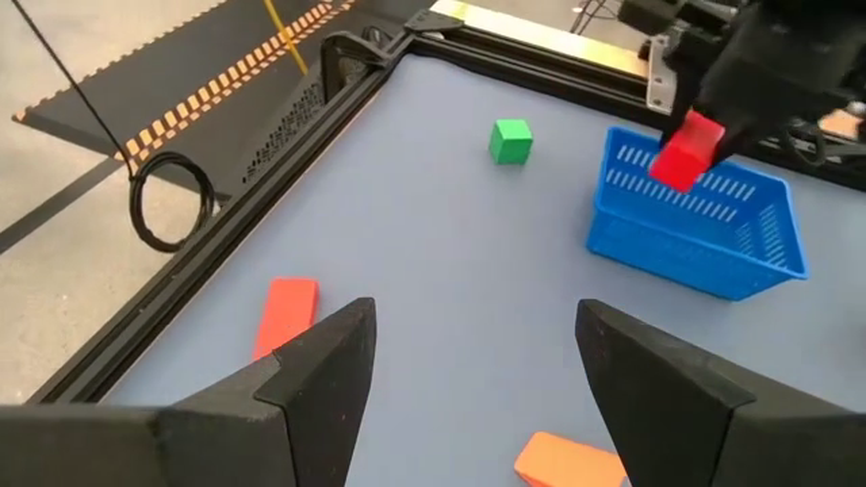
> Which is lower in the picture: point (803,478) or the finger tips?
point (803,478)
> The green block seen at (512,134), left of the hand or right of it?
right
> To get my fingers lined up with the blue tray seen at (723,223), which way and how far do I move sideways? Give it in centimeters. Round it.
right by 25
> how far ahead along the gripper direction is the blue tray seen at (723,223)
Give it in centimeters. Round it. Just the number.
29
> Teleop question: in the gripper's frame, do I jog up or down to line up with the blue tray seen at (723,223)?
down
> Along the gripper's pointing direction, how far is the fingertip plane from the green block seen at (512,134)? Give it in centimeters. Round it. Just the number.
32
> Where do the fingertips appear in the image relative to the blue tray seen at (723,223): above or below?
below
